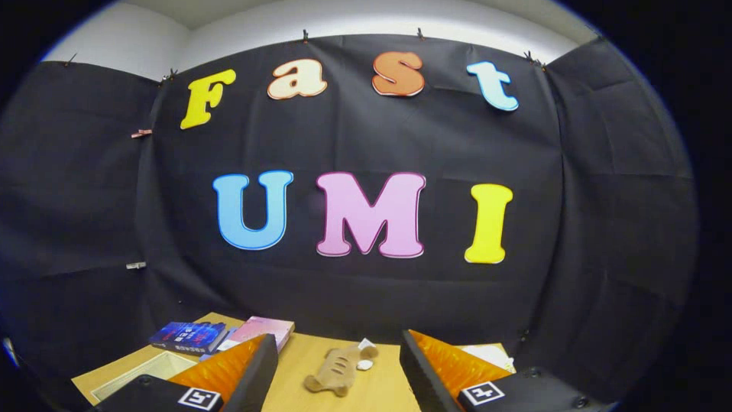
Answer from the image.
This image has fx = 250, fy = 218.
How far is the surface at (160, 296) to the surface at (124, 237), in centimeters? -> That's roughly 37.4 centimeters.
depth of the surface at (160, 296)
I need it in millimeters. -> The surface at (160, 296) sits about 807 millimeters away.
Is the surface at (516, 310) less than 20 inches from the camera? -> Nope.
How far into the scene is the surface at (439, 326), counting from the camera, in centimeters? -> The depth is 77.2 centimeters.
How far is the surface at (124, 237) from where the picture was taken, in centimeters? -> 72.5 centimeters, roughly.
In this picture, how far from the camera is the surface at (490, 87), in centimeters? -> 79.7 centimeters.
